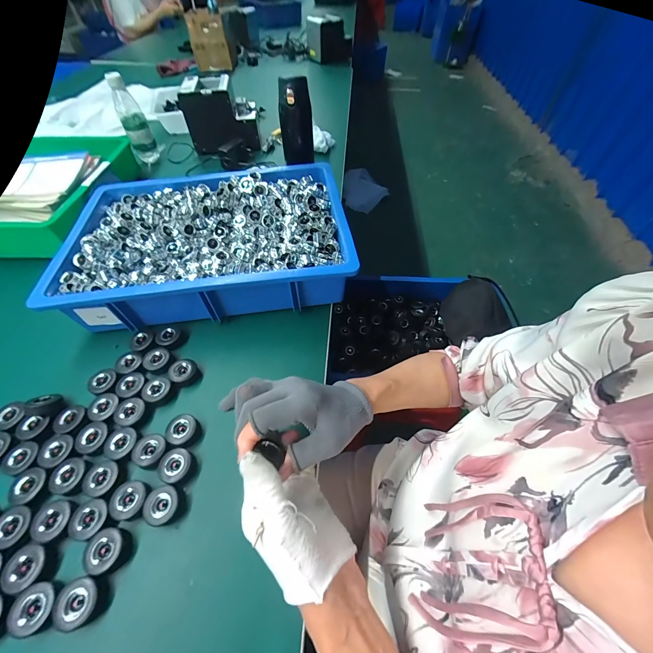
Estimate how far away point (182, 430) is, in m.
0.362
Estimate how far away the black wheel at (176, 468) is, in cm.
34.7
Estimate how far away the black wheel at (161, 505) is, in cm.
32.3
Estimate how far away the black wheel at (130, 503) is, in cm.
32.7
